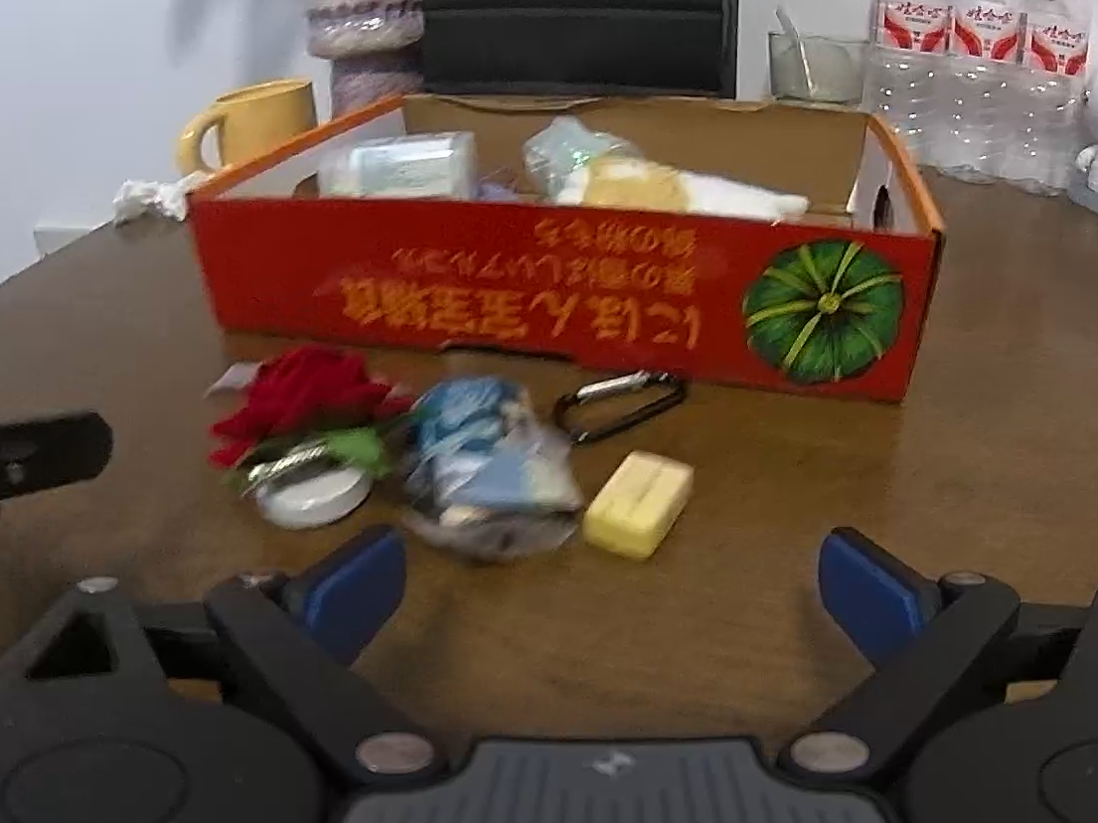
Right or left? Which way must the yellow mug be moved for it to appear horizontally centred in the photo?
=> right
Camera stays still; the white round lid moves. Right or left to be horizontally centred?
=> right
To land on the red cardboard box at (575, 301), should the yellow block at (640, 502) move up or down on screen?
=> up
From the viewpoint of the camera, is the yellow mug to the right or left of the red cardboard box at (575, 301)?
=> left
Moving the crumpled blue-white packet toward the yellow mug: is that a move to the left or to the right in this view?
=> left
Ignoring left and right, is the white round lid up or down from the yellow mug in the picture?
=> down
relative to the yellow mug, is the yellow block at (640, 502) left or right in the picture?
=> right
